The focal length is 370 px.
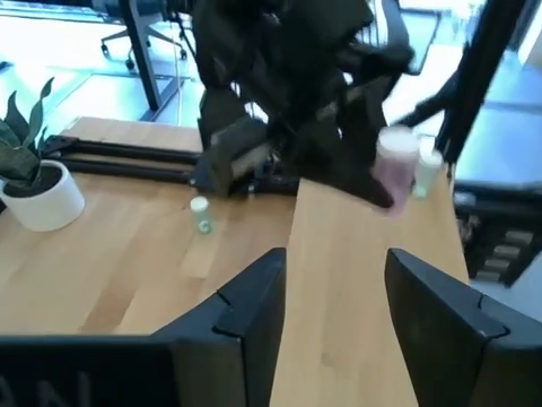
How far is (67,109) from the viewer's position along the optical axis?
95.70 inches

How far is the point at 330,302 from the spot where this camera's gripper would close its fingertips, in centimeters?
26.7

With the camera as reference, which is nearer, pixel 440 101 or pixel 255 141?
pixel 255 141

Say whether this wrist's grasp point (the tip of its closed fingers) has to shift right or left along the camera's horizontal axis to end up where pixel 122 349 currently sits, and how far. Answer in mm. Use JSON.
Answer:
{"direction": "left", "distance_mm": 34}

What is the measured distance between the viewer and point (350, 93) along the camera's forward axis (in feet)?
0.897

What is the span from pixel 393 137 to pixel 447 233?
0.237 metres

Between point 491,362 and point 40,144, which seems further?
point 40,144

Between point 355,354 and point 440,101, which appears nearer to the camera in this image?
point 355,354

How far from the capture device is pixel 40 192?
0.600 m

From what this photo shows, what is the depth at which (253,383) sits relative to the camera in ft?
0.229

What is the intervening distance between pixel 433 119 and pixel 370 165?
0.294 metres

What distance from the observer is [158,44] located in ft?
9.539

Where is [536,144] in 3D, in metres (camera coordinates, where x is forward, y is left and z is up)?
(2.086, -1.625, 0.364)

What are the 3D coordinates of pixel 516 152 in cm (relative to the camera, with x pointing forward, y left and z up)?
(203.8, -145.7, 30.6)

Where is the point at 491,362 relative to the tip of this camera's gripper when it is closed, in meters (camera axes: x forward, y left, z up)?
(-0.055, -0.014, -0.004)

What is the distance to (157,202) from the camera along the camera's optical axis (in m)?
0.670

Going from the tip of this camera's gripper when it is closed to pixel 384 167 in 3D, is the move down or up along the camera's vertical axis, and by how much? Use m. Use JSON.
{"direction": "up", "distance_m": 0.043}

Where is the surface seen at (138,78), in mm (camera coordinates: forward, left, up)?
(2681, 932, 885)

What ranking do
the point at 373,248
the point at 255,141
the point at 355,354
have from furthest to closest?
the point at 373,248 > the point at 355,354 > the point at 255,141

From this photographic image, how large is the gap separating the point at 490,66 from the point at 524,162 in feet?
6.384

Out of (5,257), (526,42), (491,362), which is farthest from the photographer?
(526,42)

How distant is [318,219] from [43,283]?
42.1 cm

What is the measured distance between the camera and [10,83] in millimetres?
2710

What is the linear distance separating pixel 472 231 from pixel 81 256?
670mm

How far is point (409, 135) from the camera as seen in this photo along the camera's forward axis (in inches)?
9.07

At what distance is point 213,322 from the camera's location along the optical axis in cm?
6.5
